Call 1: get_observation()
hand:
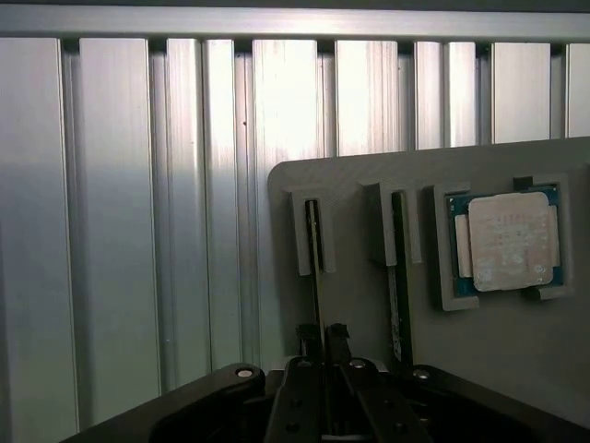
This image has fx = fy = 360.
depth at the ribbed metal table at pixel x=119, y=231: 17.1 cm
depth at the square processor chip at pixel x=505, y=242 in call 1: 16.2 cm
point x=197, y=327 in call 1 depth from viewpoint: 17.5 cm
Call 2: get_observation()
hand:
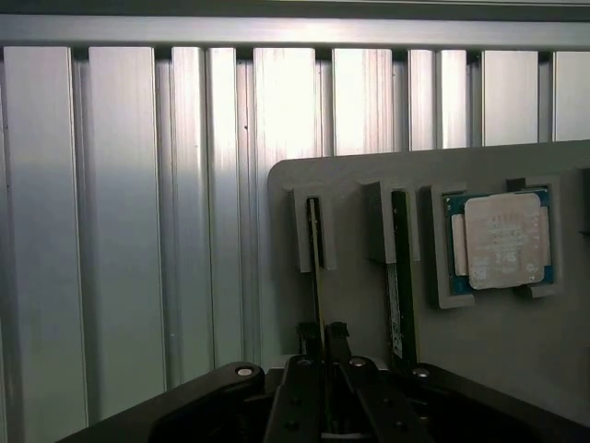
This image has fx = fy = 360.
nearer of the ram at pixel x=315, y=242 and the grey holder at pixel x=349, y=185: the ram
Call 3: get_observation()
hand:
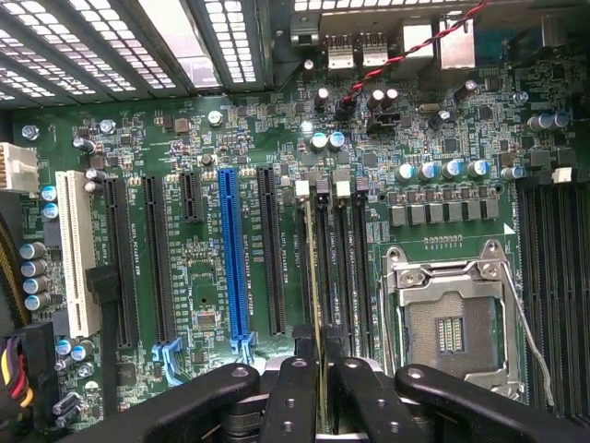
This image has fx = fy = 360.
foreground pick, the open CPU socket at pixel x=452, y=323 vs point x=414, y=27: point x=414, y=27
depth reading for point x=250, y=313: 20.1 cm
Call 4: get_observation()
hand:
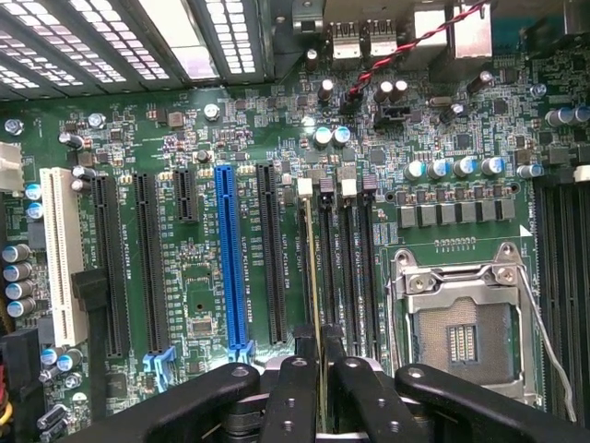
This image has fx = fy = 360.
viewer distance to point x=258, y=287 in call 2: 18.3 cm
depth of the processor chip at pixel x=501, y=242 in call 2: 16.9 cm
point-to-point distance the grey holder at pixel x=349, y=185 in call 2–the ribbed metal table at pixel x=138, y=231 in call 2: 10.6 cm
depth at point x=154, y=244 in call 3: 19.7 cm
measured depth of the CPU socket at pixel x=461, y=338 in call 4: 18.8 cm
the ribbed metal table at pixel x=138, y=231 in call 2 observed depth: 17.8 cm
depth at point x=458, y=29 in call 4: 15.9 cm
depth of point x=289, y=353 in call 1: 17.4 cm
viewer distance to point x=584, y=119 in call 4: 18.3 cm
